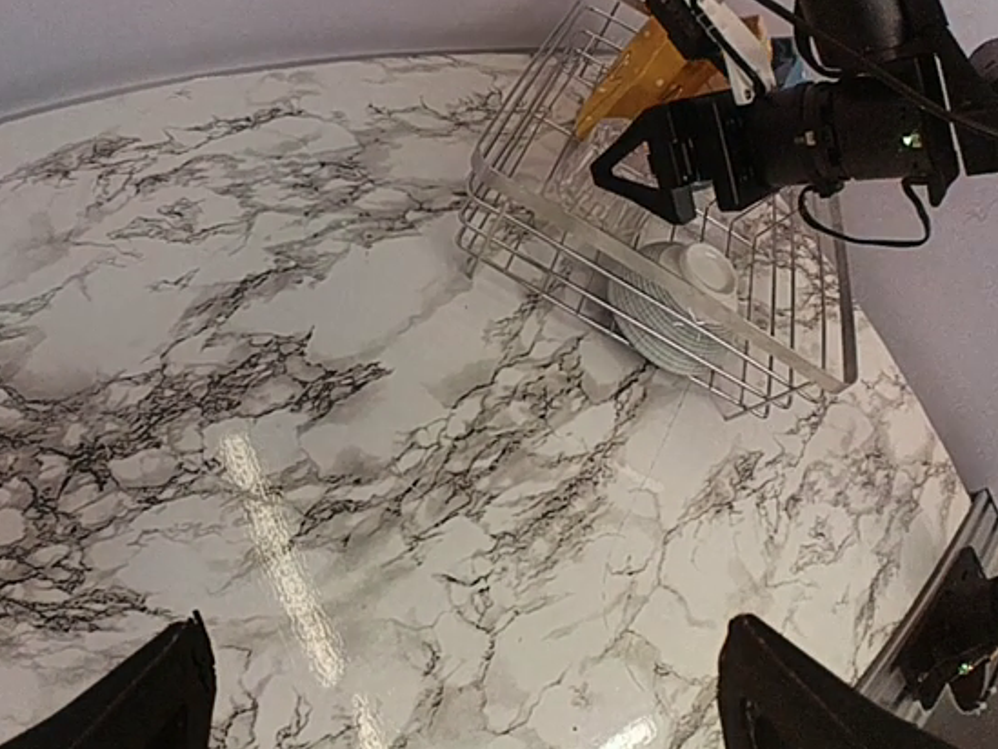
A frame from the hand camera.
<question>left or right: which way must the rack at <506, 242> be moved to line up with the gripper?</question>
<answer>left</answer>
<question>Retreating from the yellow plates at <648, 68>: gripper down or up in the image?</question>
<answer>down</answer>
<question>Please indicate whether the robot's gripper is to the left or right of the yellow plates at <648, 68> in the image.</question>
<answer>left</answer>
<question>With the yellow plates at <648, 68> as the fixed target, is the rack at <506, 242> moved down or up in the image?</question>
<answer>up</answer>
